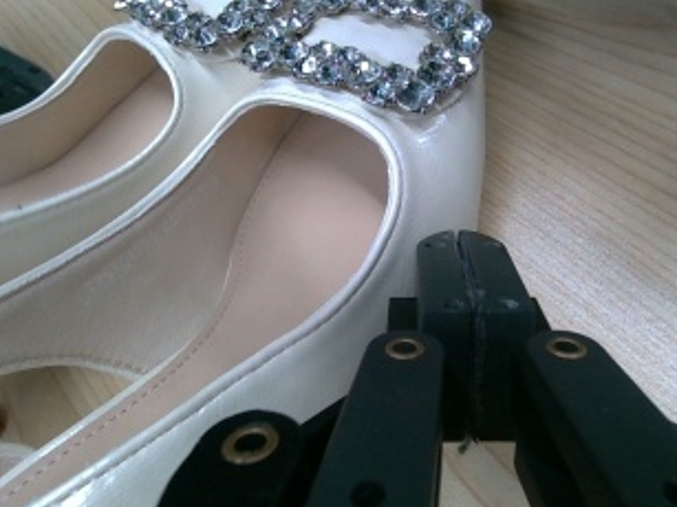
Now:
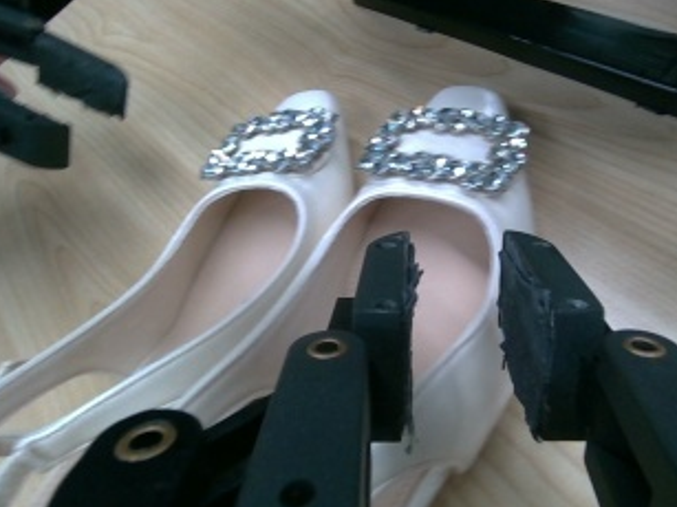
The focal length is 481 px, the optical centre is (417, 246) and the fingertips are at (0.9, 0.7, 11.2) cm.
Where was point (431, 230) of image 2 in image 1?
[325, 153]
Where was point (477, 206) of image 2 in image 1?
[382, 129]
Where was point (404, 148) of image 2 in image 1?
[313, 37]
